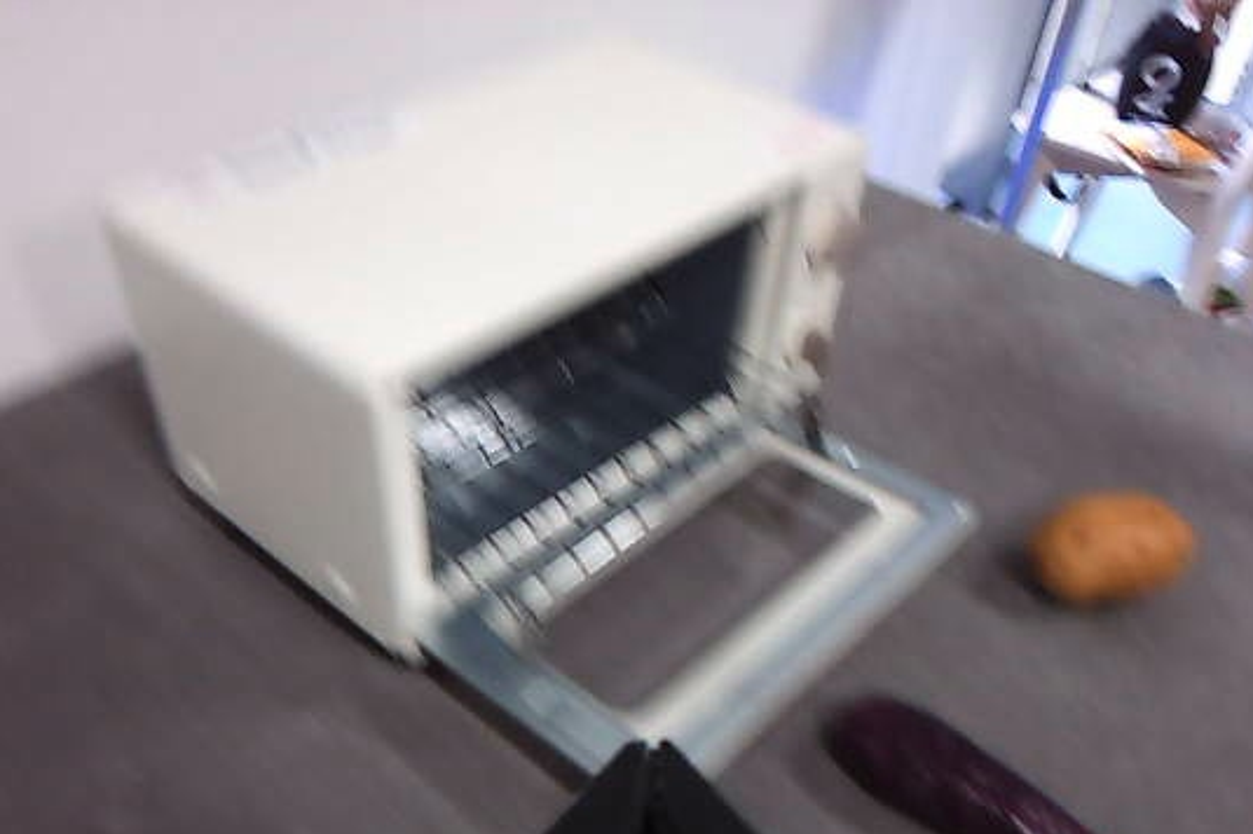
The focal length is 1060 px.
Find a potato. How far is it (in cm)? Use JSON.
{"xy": [1111, 544], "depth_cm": 60.4}
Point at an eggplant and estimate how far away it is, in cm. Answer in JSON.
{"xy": [907, 760], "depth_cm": 51.6}
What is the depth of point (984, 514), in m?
0.692
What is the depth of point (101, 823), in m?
0.499
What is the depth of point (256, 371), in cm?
47.2
